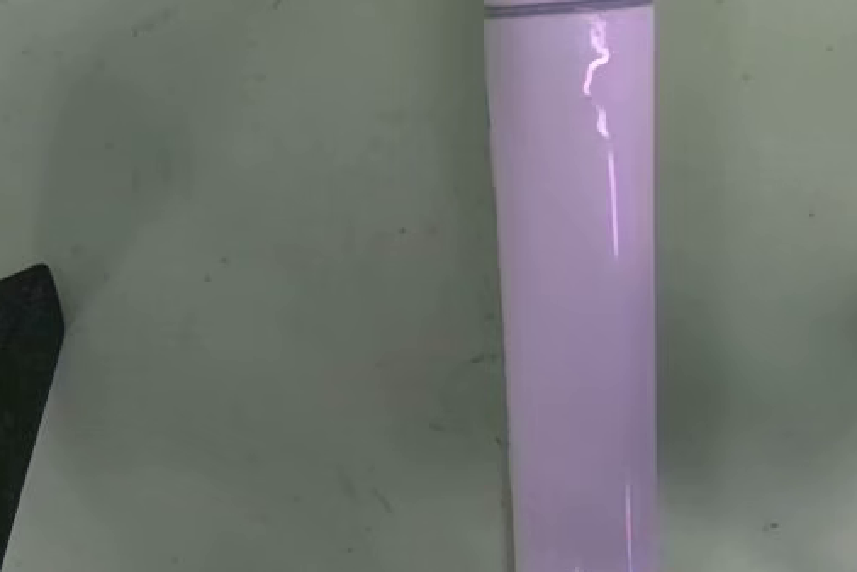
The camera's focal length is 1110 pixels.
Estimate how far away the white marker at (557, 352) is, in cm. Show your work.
True span: about 1.5 cm
Endpoints: (502, 354), (655, 351)
Apparent span = sqrt((655 - 502)^2 + (354 - 351)^2) = 153 px
Distance = focal length * true span / apparent span = 1110 * 1.5 / 153 = 10.9 cm
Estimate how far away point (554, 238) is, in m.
0.10
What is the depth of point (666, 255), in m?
0.12
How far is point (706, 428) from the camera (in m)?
0.12
